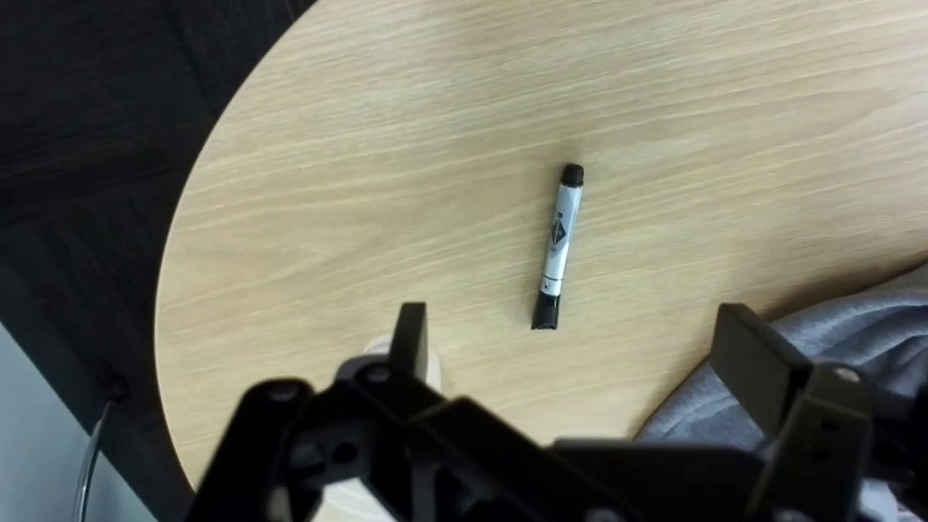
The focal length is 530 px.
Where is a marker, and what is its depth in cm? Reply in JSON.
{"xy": [571, 178], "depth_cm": 36.5}
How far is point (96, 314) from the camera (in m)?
1.32
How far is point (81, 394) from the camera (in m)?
1.44
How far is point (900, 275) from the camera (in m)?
0.41
